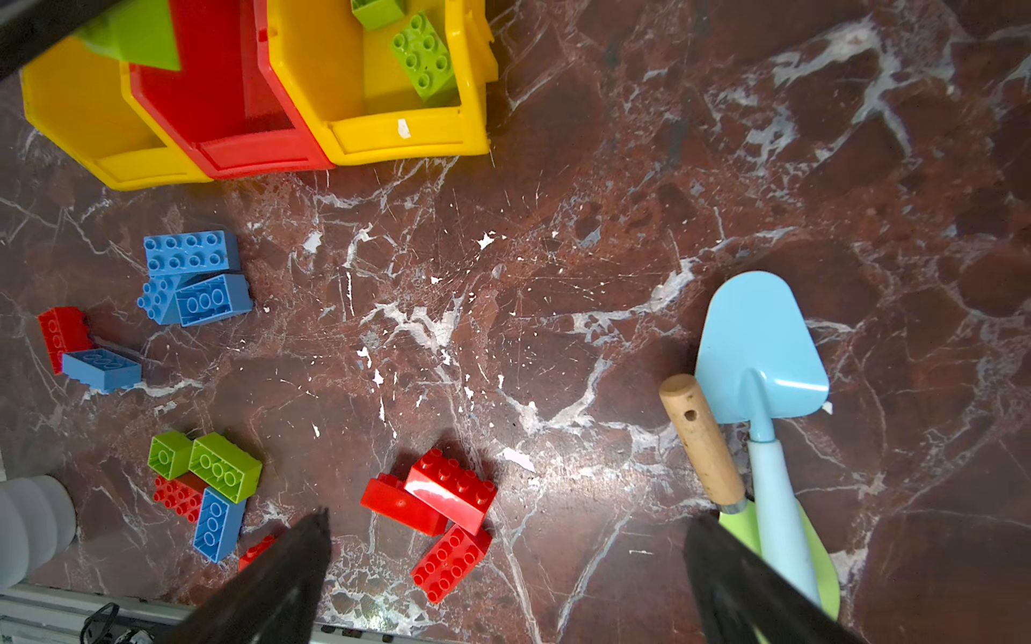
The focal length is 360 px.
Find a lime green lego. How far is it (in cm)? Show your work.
Location: (227, 468)
Endpoints: (193, 445), (256, 489)
Apparent span = sqrt((256 - 193)^2 + (489 - 445)^2) = 77 px
Physical span: about 7.5 cm
Distance from the camera = focal length * physical span / apparent span = 360 * 7.5 / 77 = 35.1 cm
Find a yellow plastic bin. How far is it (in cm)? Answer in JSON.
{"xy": [345, 81], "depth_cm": 26.3}
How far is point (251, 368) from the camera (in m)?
0.35
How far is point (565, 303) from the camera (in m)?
0.26
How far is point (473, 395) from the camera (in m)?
0.29
